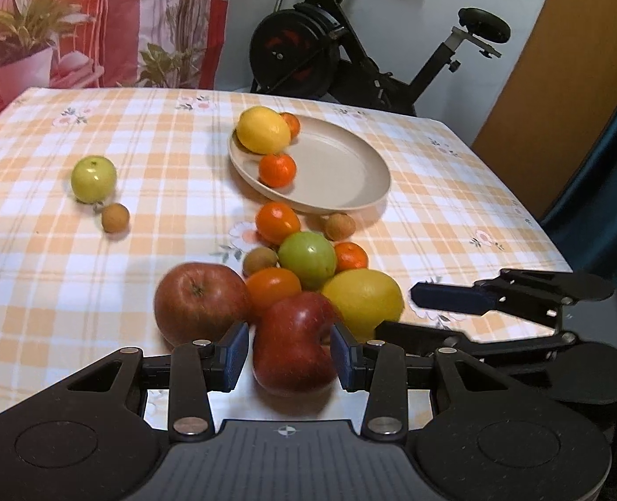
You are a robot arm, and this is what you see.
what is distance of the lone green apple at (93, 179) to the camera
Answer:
24.9 centimetres
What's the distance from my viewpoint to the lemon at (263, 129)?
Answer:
35.1 centimetres
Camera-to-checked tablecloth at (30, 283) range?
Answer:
19.9 centimetres
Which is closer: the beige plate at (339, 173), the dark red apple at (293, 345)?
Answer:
The dark red apple
